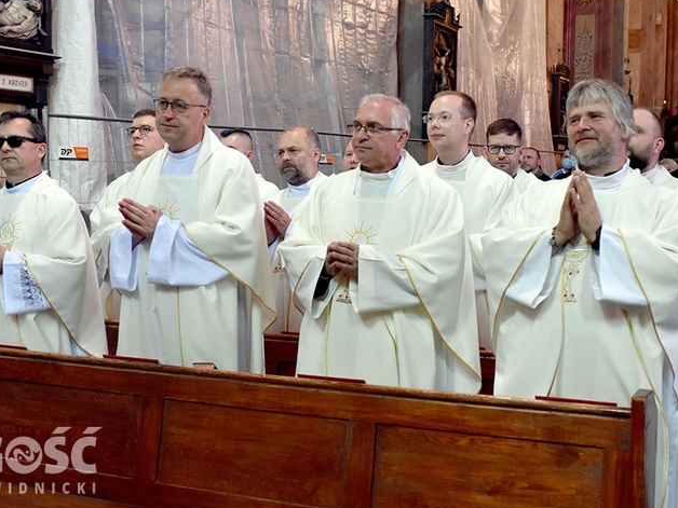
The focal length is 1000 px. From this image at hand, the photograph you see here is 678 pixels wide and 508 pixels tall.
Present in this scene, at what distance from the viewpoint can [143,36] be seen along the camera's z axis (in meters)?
8.33

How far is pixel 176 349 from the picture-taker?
4.49 metres

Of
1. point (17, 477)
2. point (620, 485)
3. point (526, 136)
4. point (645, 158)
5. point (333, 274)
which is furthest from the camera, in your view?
point (526, 136)

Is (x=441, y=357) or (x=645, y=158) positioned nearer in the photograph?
(x=441, y=357)

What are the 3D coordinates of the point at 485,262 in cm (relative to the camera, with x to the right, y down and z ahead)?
(58, 3, 395)

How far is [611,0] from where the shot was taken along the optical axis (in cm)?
2165

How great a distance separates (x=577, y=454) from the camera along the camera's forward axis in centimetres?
282

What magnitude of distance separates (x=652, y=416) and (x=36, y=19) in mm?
5652

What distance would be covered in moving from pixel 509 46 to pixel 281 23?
251 inches

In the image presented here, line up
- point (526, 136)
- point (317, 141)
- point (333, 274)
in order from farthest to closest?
point (526, 136) → point (317, 141) → point (333, 274)

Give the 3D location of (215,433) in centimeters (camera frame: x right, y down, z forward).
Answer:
(-41, 59, 328)

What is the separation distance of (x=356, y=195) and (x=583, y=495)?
6.35ft

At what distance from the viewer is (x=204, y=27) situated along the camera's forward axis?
889 centimetres

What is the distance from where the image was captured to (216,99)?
9.00 metres

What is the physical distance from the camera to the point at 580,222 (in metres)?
3.65

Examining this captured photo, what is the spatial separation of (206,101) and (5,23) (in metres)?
3.08

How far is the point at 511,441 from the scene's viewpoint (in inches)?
115

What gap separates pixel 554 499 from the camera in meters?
2.82

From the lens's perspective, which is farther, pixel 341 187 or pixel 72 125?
pixel 72 125

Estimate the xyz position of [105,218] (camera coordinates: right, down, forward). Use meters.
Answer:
(-1.17, -0.18, 4.99)

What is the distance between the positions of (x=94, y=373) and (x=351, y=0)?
817 centimetres

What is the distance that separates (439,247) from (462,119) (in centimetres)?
164

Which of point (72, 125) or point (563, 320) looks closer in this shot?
point (563, 320)
